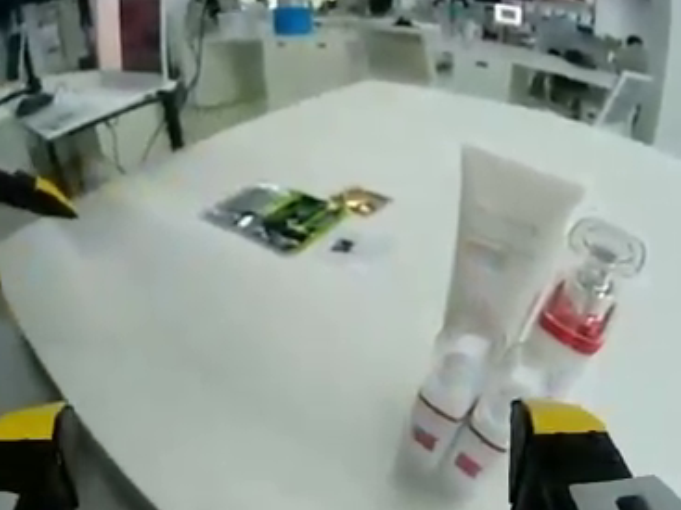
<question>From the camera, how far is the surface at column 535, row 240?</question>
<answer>0.163 m</answer>
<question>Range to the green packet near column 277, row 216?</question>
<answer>0.489 m</answer>
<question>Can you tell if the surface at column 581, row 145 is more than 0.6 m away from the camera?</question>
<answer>yes</answer>
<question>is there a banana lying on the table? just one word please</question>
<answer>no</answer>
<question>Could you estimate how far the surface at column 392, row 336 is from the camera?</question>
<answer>0.330 m</answer>
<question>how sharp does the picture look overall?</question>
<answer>it's fairly soft and blurry, so fine details like small print can't be read.</answer>
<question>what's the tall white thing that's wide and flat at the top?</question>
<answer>it's a white squeeze tube, like the kind used for cream or lotion.</answer>
